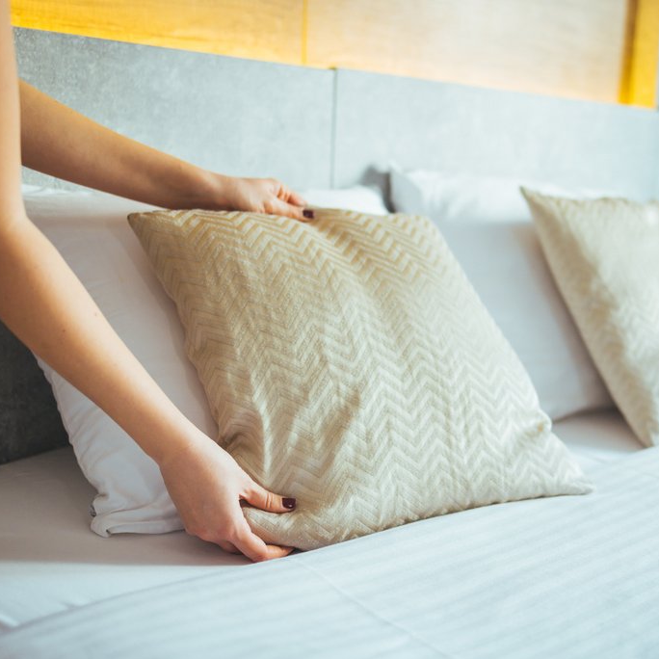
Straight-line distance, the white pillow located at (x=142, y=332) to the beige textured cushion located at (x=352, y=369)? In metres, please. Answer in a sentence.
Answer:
The white pillow located at (x=142, y=332) and the beige textured cushion located at (x=352, y=369) sit about 0.23 m from each other.
